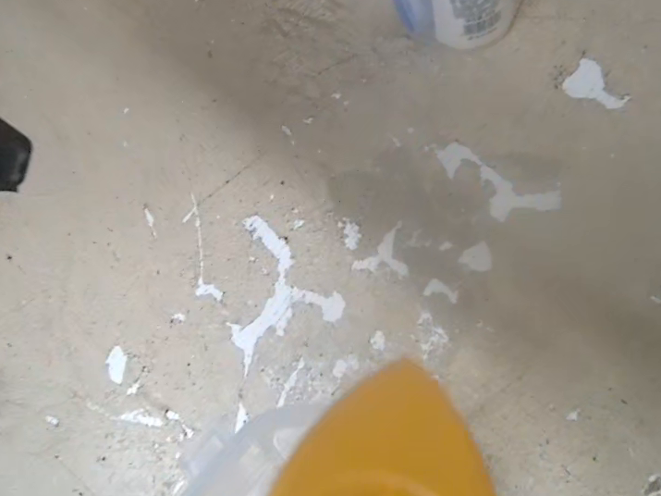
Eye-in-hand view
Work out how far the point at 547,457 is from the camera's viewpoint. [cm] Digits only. 27.0
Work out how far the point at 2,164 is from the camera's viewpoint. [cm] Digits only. 17.0
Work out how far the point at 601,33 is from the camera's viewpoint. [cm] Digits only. 30.3
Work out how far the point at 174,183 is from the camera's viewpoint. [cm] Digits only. 34.8
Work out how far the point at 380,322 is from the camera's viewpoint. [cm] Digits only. 30.1
